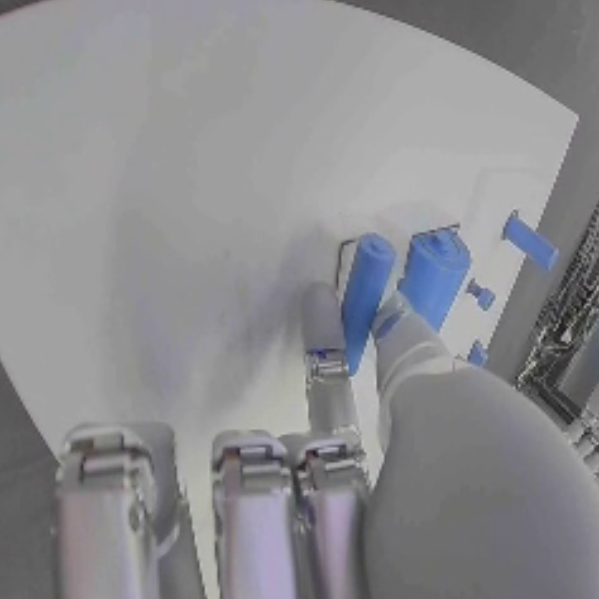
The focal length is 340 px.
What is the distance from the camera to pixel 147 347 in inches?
4.46

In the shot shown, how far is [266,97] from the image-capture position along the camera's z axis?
102mm

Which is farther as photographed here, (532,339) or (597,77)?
(532,339)

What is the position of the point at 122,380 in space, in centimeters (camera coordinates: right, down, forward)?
(-6.1, 1.9, 11.2)

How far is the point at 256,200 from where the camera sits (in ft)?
0.38

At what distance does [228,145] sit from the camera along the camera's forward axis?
102mm

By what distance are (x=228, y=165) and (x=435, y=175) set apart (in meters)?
0.10

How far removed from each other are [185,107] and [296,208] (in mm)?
50

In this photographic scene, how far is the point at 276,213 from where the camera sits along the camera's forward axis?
0.12 meters

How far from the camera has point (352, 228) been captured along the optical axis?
0.476 feet

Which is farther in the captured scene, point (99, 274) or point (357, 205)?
point (357, 205)

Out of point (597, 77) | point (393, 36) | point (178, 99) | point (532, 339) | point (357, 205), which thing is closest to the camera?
point (178, 99)

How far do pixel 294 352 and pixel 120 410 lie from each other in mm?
78

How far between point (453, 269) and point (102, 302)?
0.13 m

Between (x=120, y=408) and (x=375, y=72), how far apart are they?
130mm

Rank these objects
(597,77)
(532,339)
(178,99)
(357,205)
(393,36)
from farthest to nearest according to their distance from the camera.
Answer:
(532,339), (597,77), (357,205), (393,36), (178,99)

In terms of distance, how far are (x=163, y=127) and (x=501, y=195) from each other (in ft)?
0.69

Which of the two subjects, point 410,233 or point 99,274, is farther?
point 410,233

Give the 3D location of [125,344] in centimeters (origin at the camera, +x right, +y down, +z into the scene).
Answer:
(-5.7, 0.9, 10.8)

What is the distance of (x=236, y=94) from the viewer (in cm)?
9.6

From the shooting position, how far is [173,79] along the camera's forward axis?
85 mm

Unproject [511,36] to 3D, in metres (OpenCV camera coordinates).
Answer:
(0.102, -0.122, 0.146)

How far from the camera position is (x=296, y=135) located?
113mm
